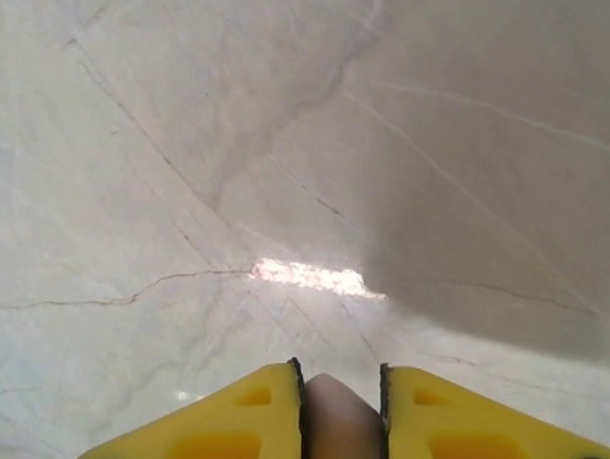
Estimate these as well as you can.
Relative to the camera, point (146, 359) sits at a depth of 14 cm.
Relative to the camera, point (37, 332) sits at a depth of 16 cm.
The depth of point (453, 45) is 8 cm.
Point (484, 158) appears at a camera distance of 9 cm.
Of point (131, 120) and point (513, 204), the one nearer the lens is point (513, 204).
